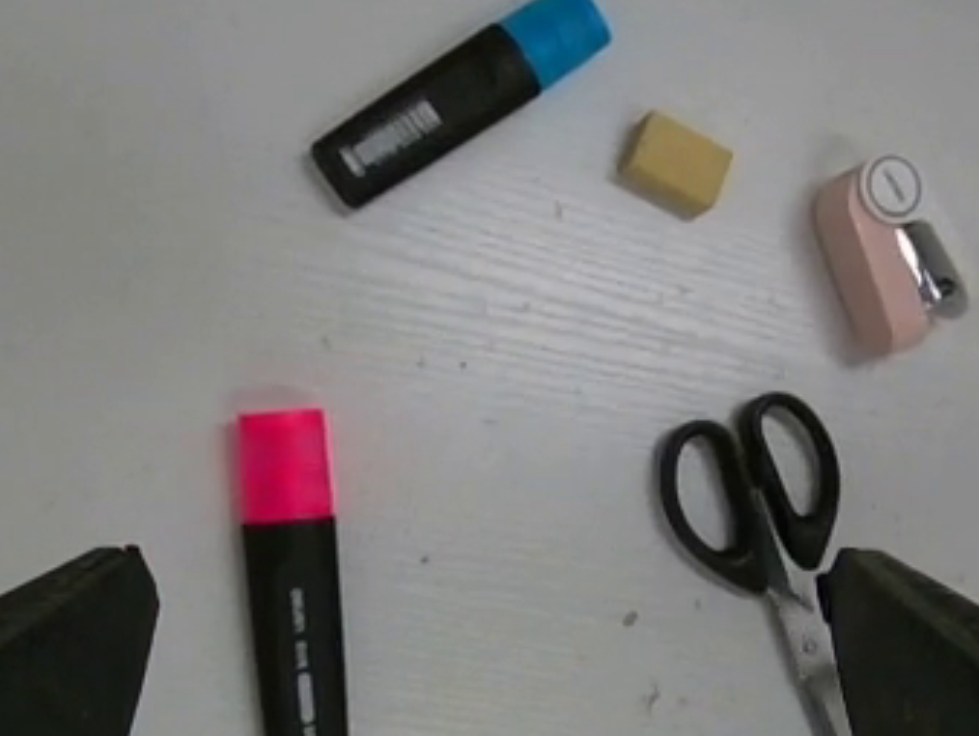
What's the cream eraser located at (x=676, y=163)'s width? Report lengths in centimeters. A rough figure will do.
about 3 cm
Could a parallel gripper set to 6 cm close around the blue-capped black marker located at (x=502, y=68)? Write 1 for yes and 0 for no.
1
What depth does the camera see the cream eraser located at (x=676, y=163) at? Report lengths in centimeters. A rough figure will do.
about 38 cm
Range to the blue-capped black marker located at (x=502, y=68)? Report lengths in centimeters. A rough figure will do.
about 36 cm
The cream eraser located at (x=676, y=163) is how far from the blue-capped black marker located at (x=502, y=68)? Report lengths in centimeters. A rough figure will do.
about 7 cm
